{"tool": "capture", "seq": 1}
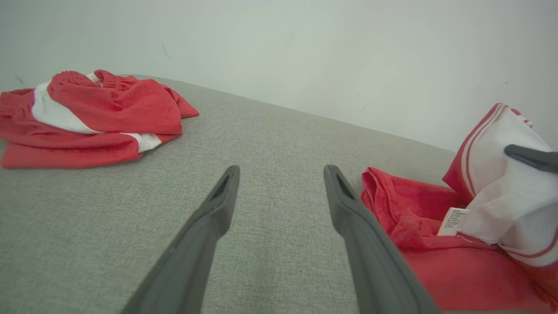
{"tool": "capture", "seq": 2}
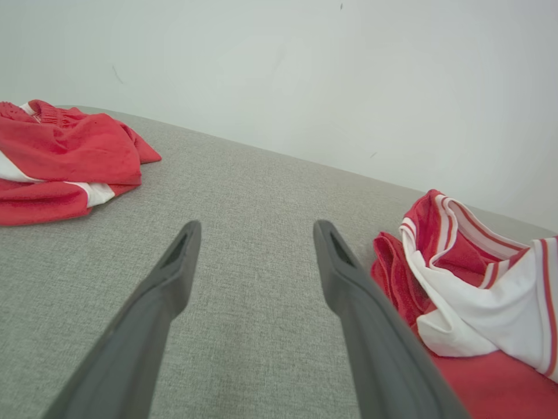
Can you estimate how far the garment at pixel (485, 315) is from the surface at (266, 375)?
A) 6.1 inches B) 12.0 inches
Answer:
A)
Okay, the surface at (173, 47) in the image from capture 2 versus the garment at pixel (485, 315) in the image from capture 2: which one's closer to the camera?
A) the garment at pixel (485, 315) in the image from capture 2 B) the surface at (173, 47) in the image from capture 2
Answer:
A)
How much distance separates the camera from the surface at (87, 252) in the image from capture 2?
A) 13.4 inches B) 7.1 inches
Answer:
B)
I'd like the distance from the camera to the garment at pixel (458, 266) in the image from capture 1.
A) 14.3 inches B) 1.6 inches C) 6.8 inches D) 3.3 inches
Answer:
C)
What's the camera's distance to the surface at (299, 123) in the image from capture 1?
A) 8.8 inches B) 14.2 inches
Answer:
B)
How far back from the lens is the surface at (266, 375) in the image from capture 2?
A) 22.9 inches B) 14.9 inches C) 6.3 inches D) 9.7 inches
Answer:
C)
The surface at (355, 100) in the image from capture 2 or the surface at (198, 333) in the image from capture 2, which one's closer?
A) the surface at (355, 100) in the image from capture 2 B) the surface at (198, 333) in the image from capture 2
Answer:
B)
